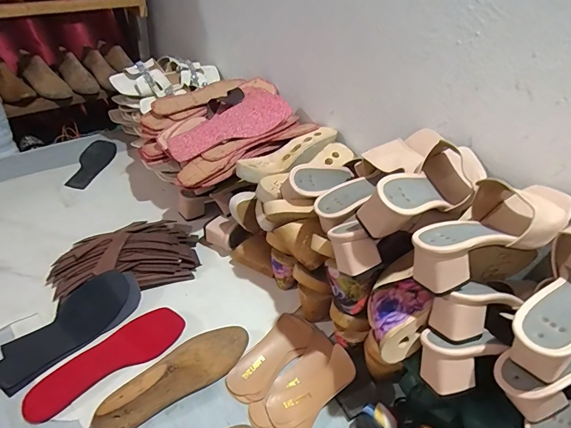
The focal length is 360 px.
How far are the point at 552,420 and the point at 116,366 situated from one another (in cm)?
58.2

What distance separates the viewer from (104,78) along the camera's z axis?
3.776 feet

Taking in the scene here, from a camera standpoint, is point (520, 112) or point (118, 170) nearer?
point (520, 112)

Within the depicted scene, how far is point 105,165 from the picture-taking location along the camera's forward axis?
0.951 meters

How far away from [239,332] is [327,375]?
15.8 centimetres

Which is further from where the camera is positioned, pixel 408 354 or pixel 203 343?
pixel 203 343

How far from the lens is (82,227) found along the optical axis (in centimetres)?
74.8

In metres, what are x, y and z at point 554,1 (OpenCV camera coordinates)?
(0.317, -0.250, 0.424)

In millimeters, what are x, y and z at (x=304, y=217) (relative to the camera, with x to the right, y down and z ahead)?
(31, 5, 597)

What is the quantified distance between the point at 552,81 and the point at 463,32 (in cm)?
13.5

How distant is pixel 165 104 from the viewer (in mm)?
790

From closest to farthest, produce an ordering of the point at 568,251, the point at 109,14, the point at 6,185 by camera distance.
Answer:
the point at 568,251 → the point at 6,185 → the point at 109,14

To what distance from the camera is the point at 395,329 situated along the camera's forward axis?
1.422 feet

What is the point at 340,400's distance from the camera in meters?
0.568

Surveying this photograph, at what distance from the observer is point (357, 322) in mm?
557

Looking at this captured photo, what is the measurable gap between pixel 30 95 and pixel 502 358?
126.1cm

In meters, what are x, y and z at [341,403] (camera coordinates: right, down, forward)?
(0.087, 0.297, 0.567)

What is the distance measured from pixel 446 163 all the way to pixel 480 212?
0.281 ft

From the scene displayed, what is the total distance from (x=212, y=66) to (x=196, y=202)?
45.5 cm

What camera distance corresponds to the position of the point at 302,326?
63.7 cm

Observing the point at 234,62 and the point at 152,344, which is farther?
the point at 234,62

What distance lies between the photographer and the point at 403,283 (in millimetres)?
499

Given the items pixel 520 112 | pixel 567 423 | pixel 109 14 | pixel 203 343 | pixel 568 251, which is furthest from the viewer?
pixel 109 14
